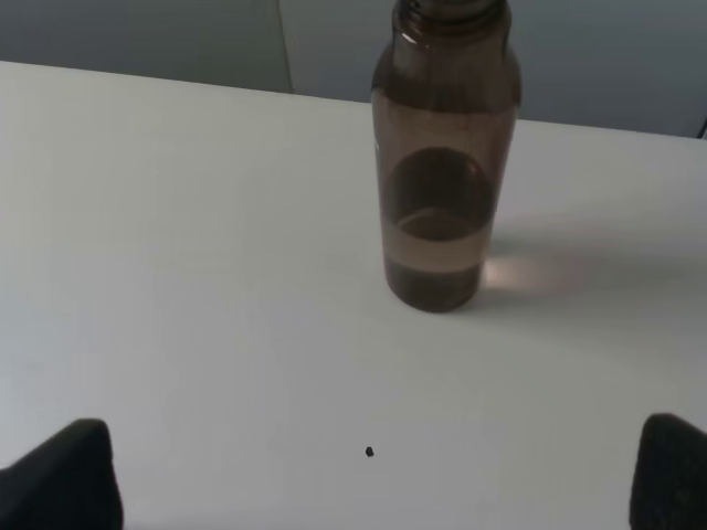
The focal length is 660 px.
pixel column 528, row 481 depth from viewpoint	13.8 in
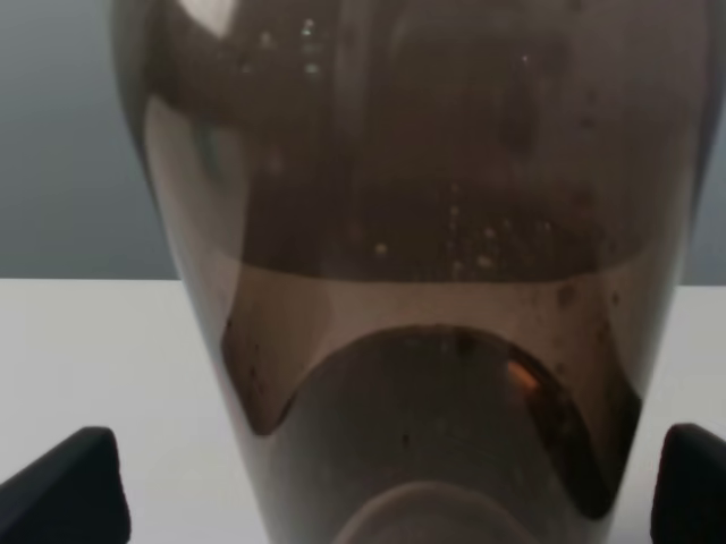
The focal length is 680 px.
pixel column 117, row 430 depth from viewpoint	9.7 in
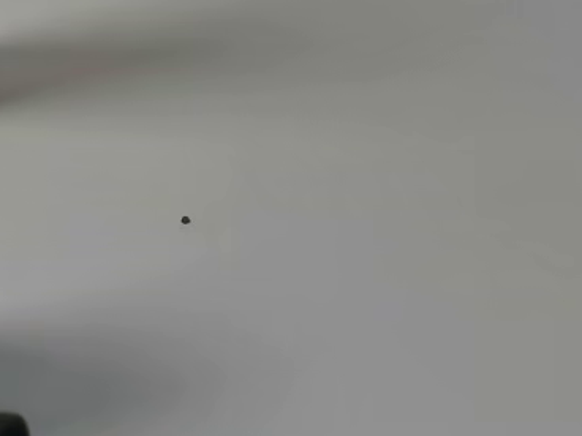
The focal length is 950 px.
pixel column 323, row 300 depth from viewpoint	17.2 in
